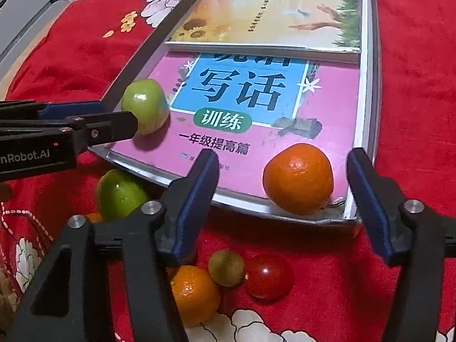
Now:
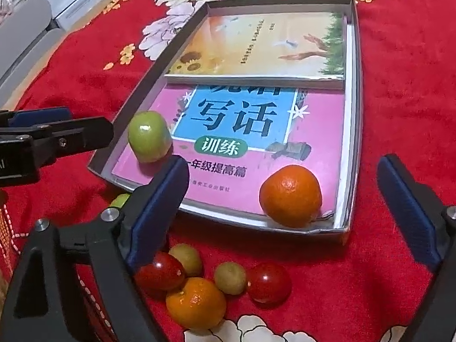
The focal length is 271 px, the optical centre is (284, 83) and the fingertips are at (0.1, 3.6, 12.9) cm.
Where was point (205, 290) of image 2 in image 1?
[197, 281]
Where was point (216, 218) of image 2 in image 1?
[213, 201]
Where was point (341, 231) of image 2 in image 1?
[353, 222]
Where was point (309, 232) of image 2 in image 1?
[317, 222]
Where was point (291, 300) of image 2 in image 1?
[292, 297]
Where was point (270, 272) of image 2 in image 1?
[271, 264]
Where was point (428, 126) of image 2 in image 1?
[447, 110]
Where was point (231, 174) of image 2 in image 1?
[233, 151]
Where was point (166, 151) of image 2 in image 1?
[162, 123]
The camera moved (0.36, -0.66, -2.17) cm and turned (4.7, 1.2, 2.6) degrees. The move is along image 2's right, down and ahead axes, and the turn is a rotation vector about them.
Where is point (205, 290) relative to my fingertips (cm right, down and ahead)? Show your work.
Match in image 1: (197, 281)
Lens distortion: too large to triangulate
Estimated depth ≈ 13.0 cm
Right of the camera ≈ -5.0 cm
Down from the camera ≈ 13.2 cm
Offset = (right, down, depth) - fingertips = (-5.0, 13.2, 13.0) - (0.1, 3.6, 12.9) = (-5.1, 9.6, 0.1) cm
Would closing now pinch that exact spot? no
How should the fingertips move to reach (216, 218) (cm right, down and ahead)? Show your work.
Match in image 1: (213, 201)
Lens distortion: too large to triangulate
Estimated depth ≈ 15.2 cm
Right of the camera ≈ -4.3 cm
Down from the camera ≈ 8.5 cm
Offset = (right, down, depth) - fingertips = (-4.3, 8.5, 15.2) - (0.1, 3.6, 12.9) = (-4.4, 4.9, 2.3) cm
Would closing now pinch that exact spot? no
